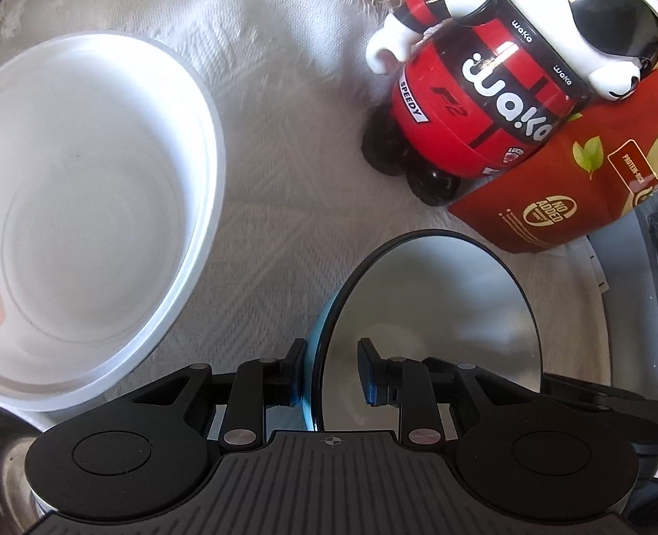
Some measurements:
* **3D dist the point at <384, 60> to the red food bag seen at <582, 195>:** 16 cm
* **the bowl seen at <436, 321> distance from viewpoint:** 19 cm
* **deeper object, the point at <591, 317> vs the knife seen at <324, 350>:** not in the image
